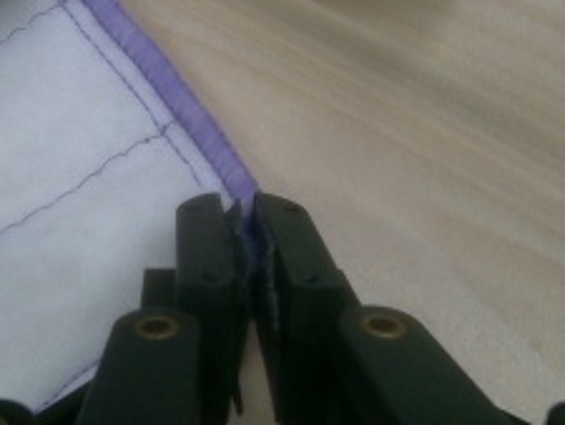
depth to pixel column 498, row 89 = 0.137 meters
shallower of pixel column 458, row 86 and pixel column 119, row 99 = Pixel column 119, row 99
nearer the camera, pixel column 269, row 323 or pixel column 470, row 74 = Pixel column 269, row 323
pixel column 463, row 18 observed depth = 0.143 meters
